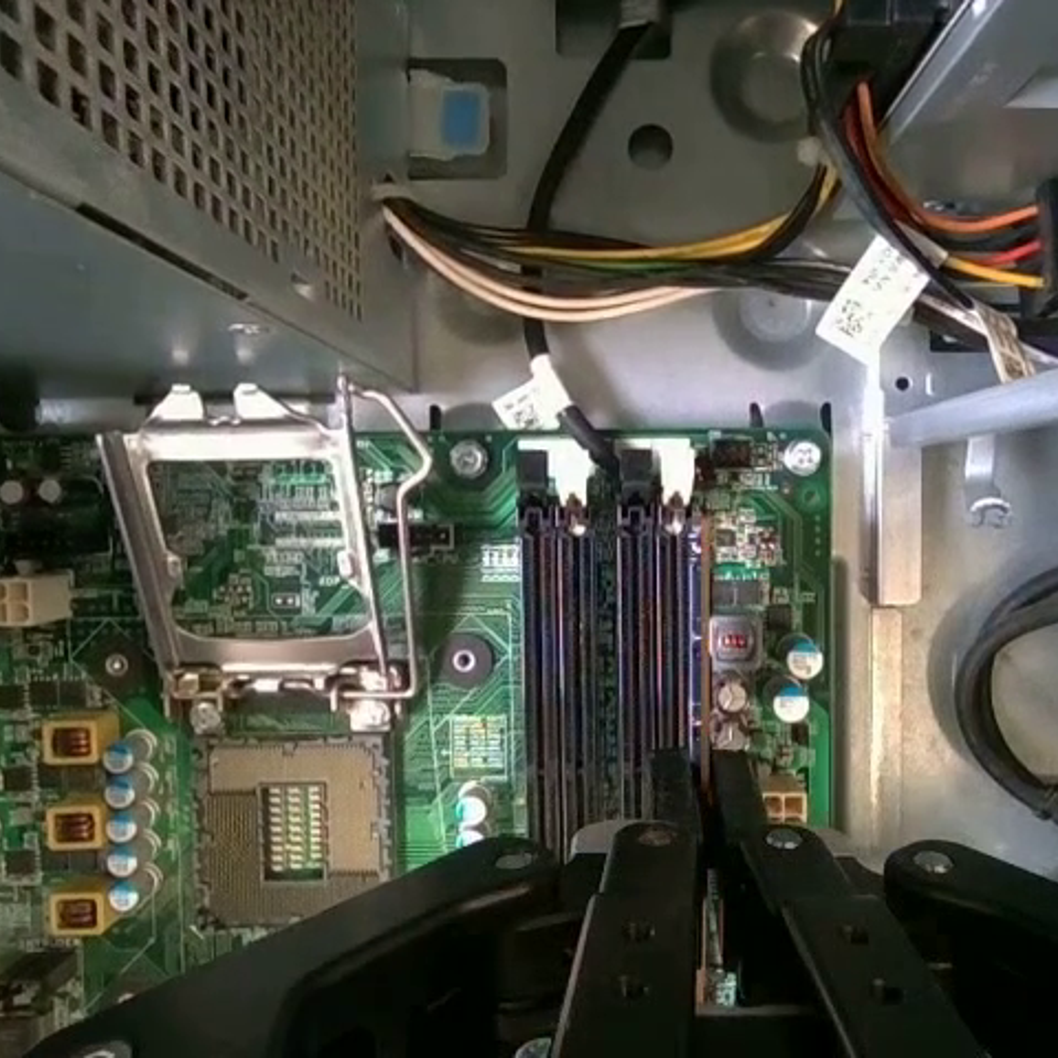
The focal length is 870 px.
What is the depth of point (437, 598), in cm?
18.8
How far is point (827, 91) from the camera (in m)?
0.137
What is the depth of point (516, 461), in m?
0.172
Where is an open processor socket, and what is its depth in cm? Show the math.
Position in the image: (276, 818)
Opposite edges: (200, 835), (390, 829)
Apparent size = sqrt((390 - 200)^2 + (835 - 829)^2) = 190 px
Actual size: about 4.1 cm
Distance = focal length * actual size / apparent size = 870 * 4.1 / 190 = 18.8 cm
